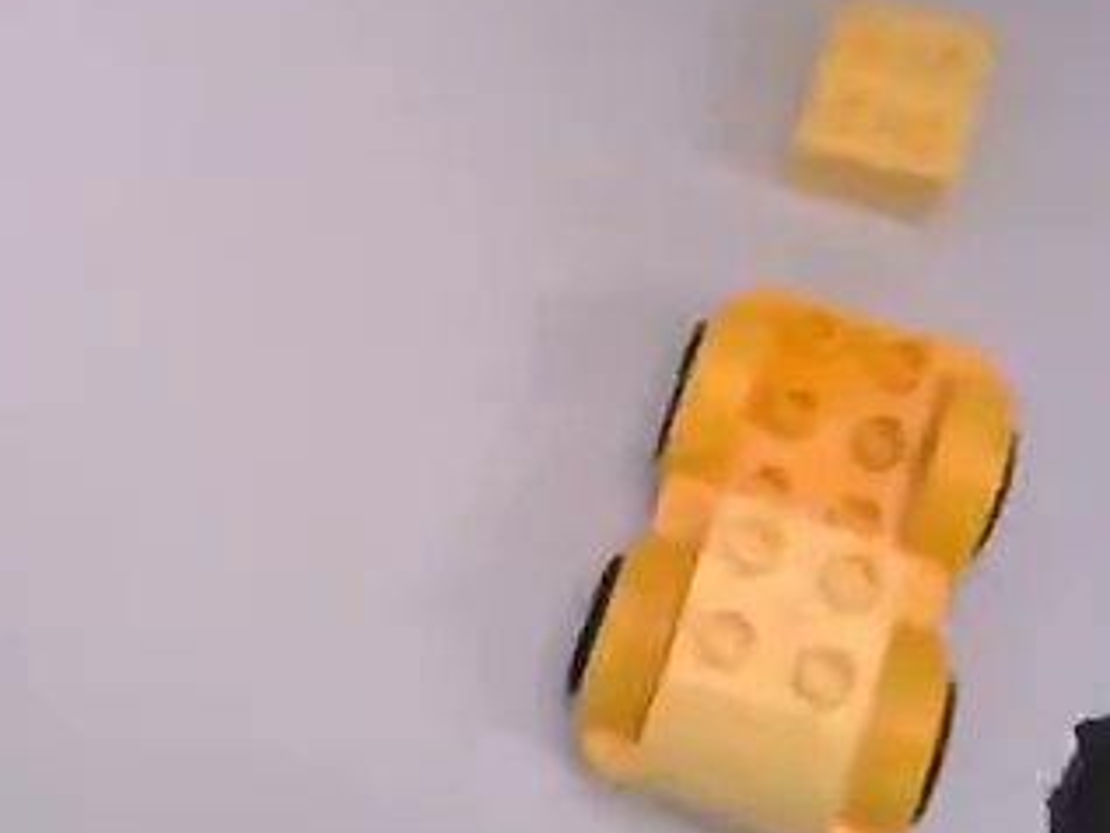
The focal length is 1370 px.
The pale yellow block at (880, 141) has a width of 3.2 cm.
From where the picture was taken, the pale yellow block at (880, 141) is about 27.2 cm away.
